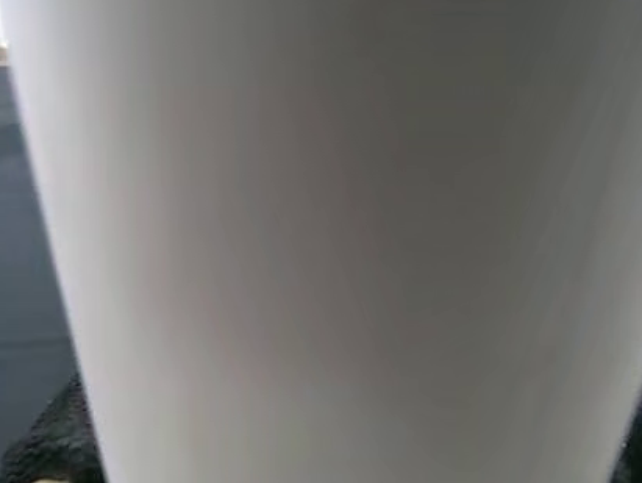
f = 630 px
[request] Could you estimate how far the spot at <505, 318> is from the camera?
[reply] 48 mm
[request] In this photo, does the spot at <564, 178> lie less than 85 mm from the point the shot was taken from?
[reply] yes
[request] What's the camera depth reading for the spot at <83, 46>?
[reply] 41 mm
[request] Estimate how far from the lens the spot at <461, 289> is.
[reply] 46 mm
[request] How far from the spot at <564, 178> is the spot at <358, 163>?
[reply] 14 mm
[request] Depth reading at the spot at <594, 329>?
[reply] 50 mm
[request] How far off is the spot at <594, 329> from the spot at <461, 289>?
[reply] 13 mm
